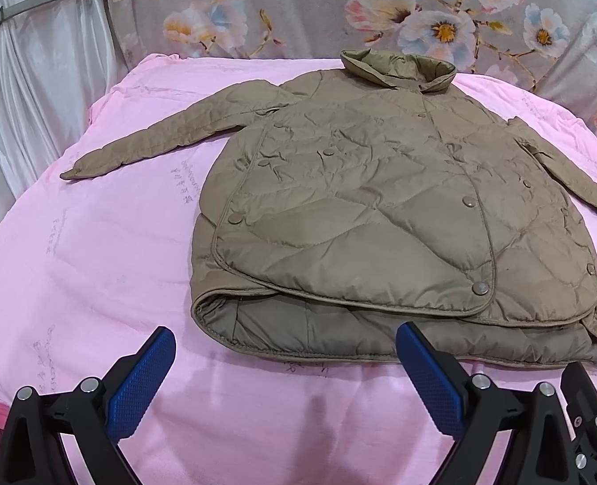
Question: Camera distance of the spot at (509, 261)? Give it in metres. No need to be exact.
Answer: 0.18

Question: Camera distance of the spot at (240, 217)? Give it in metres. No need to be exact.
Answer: 0.24

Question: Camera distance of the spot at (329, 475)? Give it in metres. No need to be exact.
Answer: 0.12

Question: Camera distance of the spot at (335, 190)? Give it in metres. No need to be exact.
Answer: 0.26

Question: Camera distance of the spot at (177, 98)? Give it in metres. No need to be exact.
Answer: 0.49

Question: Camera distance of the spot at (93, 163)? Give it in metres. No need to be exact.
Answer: 0.37

